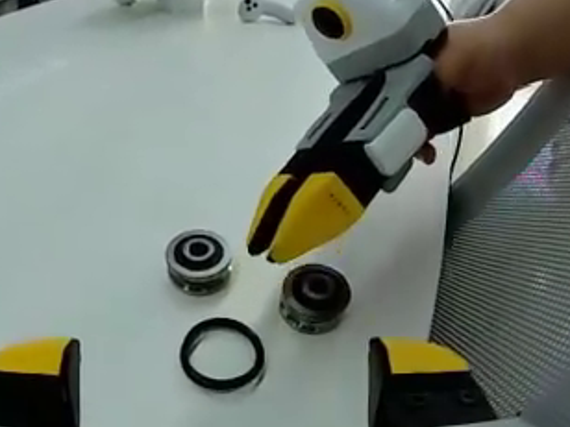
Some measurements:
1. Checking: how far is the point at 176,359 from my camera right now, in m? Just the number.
0.205
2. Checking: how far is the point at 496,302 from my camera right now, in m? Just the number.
0.240
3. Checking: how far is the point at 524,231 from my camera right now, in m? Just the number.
0.254
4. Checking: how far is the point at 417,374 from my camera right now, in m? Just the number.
0.093
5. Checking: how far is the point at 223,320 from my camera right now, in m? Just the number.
0.223
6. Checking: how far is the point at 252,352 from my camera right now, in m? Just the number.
0.215
